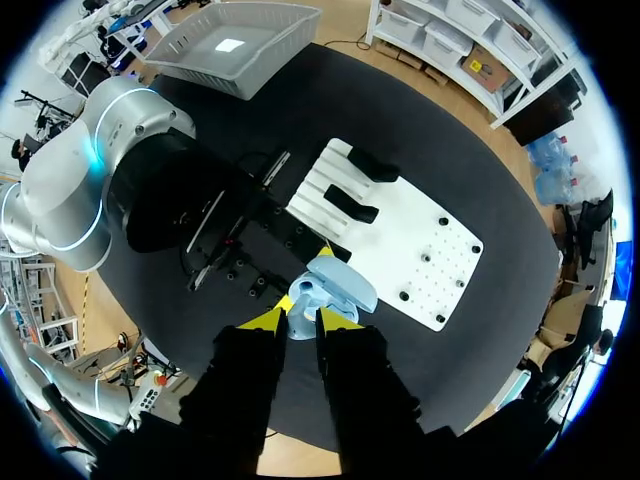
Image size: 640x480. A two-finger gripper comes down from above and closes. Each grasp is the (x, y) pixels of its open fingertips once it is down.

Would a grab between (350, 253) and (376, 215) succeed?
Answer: No

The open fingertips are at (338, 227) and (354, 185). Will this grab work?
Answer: Yes

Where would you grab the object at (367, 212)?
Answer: [[339, 221], [356, 193]]

